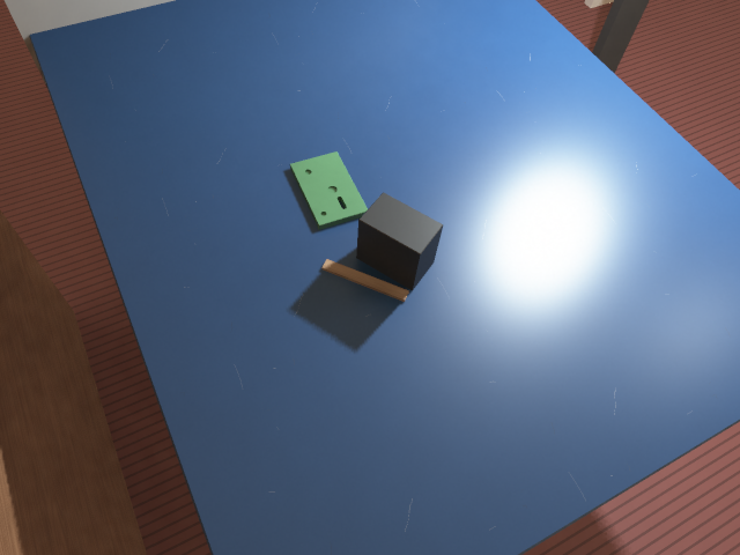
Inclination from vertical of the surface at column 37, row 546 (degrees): 0
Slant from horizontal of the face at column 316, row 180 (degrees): 0
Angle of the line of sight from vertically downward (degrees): 33
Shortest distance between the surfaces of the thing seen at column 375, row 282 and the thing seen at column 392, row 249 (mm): 4
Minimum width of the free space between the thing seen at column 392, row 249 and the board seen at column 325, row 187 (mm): 30
